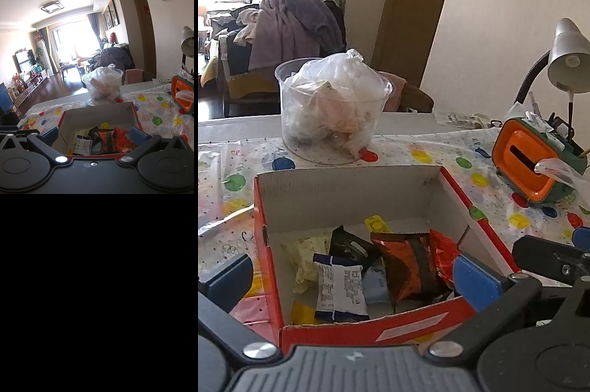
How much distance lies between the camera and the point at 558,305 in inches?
3.43

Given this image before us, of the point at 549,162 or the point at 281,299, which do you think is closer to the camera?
the point at 281,299

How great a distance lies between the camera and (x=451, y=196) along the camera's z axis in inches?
18.48

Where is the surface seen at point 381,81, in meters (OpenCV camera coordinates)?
(-0.021, -0.219, 0.584)

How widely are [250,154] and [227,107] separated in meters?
1.68

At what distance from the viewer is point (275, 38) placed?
65.05 inches

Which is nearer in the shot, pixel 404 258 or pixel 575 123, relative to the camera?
pixel 404 258

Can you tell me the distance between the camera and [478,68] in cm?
114.8

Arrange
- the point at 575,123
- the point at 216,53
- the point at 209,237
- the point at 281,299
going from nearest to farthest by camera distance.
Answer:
the point at 281,299, the point at 209,237, the point at 575,123, the point at 216,53

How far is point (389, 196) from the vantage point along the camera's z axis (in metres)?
0.49

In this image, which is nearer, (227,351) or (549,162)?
(227,351)

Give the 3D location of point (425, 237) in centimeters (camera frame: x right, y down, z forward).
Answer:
(4.0, 5.3, 40.1)

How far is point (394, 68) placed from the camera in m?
2.49

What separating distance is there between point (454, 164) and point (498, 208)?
153mm

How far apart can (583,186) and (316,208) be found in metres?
0.44

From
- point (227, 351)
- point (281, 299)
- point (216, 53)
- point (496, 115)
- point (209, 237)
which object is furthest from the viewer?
point (216, 53)

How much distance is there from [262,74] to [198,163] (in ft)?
5.05

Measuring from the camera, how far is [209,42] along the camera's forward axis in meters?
2.11

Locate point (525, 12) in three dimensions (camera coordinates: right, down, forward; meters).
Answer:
(0.477, -0.619, 0.906)

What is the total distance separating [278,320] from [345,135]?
415 mm

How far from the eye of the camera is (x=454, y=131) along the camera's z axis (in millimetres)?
863

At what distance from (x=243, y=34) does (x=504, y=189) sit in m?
1.75

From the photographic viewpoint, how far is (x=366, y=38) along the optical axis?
2.16 m
